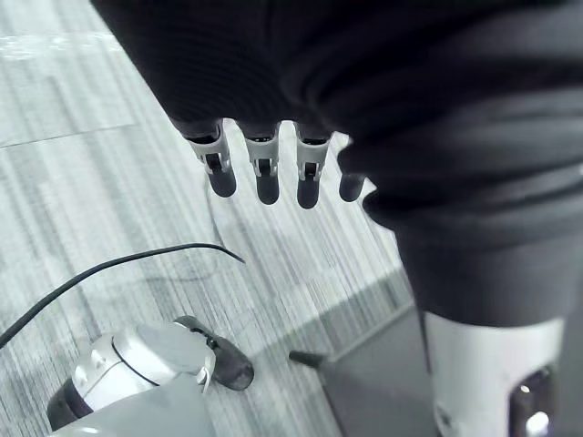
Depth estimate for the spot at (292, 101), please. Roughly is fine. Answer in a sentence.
Its depth is about 8 cm.
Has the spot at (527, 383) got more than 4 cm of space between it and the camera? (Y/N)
Y
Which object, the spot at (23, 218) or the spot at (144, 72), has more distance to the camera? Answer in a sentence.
The spot at (23, 218) lies farther out.
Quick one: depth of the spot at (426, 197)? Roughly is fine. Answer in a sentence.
The depth is 6 cm.
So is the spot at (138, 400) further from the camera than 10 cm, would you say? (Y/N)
Y
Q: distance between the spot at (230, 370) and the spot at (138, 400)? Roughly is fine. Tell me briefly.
Roughly 30 cm.
